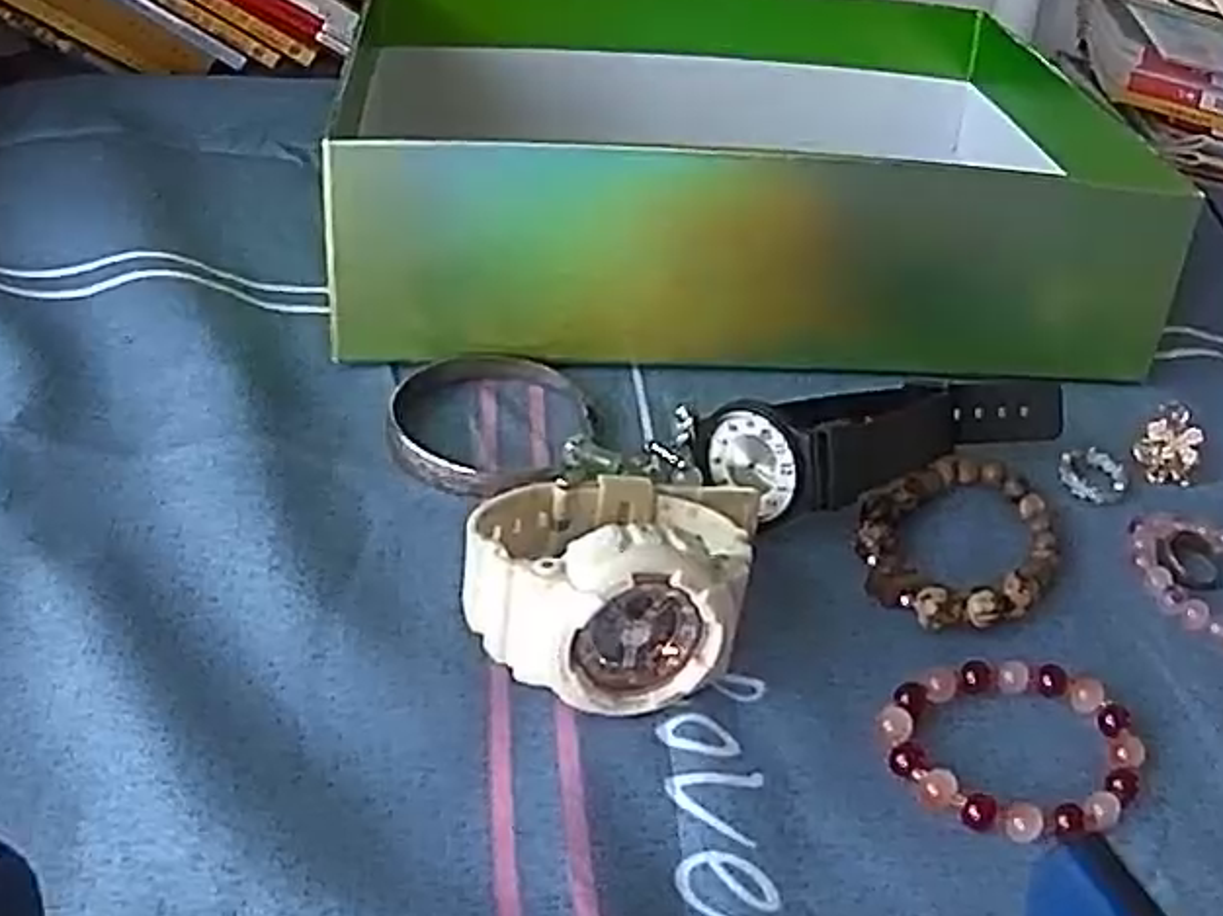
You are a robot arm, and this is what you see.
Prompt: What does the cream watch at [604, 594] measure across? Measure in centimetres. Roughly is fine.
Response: Roughly 6 centimetres.

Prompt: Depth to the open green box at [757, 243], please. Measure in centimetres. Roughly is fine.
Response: 34 centimetres or so.

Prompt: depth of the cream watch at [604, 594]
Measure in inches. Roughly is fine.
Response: Its depth is about 9 inches.

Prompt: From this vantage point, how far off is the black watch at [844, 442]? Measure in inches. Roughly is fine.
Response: 12 inches or so.

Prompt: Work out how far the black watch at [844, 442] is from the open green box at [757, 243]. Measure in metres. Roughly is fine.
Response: They're about 0.08 metres apart.

